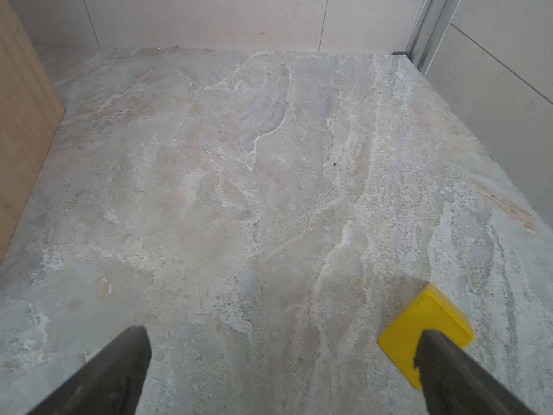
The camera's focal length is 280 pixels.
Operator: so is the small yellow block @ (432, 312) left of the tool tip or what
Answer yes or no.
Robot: no
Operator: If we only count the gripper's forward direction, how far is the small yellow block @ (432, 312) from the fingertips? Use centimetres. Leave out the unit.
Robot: 4.8
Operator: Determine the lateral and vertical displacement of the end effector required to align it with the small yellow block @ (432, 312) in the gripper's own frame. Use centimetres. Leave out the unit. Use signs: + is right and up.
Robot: [8.3, -4.4]
